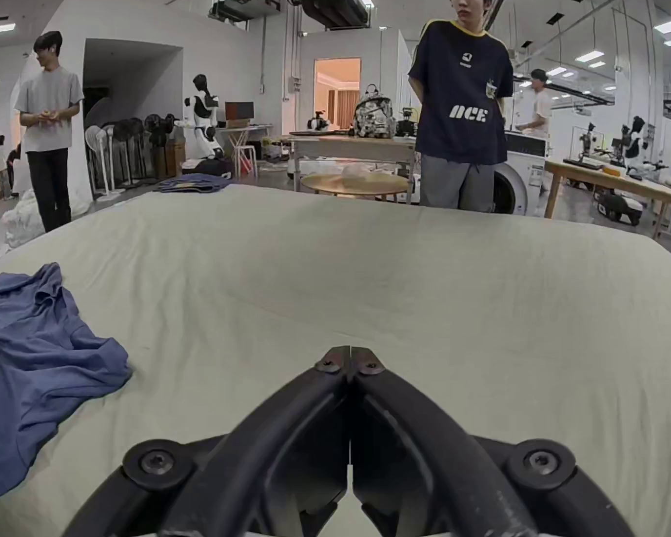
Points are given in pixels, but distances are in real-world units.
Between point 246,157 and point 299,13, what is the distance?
3986mm

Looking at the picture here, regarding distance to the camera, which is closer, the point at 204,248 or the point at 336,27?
the point at 204,248

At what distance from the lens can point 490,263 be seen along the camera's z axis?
0.50 m

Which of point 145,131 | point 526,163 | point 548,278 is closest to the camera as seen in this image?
point 548,278

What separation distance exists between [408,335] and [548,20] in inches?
347.26

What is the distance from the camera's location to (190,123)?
9.957 ft

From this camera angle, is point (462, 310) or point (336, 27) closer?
point (462, 310)

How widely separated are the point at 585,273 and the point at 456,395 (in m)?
0.46

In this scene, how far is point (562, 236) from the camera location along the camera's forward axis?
61.9cm

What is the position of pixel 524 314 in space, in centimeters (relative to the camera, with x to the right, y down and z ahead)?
(28.7, 8.1, 36.0)

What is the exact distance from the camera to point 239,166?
12.944ft

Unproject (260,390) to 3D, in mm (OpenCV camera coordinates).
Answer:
(-79, 130, 272)

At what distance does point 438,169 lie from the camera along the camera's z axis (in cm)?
102.7

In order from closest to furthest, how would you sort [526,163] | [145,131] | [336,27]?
[526,163]
[145,131]
[336,27]

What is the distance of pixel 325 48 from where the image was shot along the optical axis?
4903 mm

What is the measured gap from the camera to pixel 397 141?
129.6cm

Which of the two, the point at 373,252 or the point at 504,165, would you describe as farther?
the point at 504,165

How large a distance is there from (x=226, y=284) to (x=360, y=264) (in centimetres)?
23.6

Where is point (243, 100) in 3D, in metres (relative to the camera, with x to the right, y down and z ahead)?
(-2.028, -3.495, 4.941)

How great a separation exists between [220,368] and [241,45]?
21.338 feet

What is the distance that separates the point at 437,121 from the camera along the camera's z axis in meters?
0.97

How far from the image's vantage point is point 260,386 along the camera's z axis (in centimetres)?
27.6

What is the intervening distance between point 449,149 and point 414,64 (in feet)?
1.39
